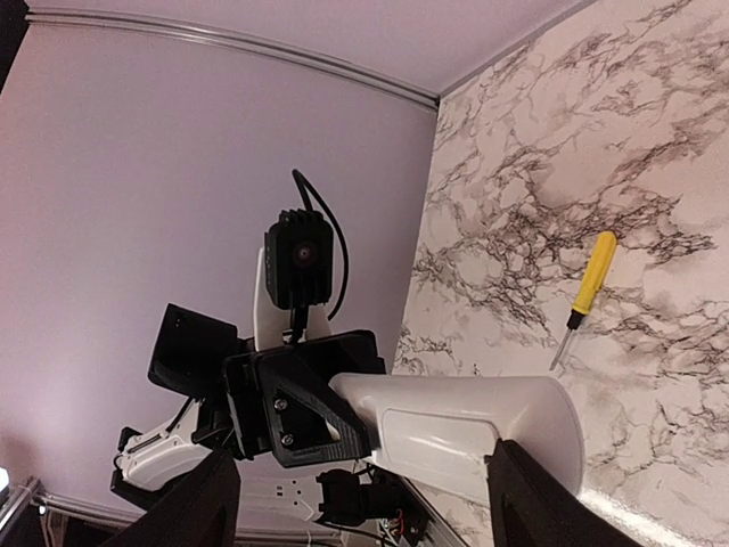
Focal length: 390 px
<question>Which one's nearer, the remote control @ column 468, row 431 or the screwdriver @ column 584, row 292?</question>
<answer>It's the remote control.</answer>
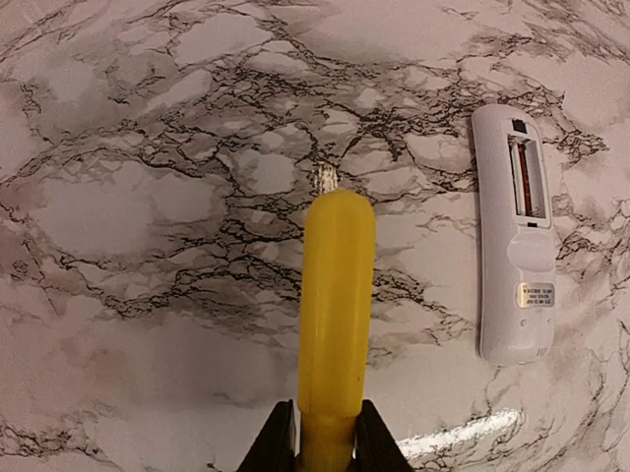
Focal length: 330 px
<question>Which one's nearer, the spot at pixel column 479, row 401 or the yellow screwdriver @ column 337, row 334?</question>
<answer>It's the yellow screwdriver @ column 337, row 334.</answer>
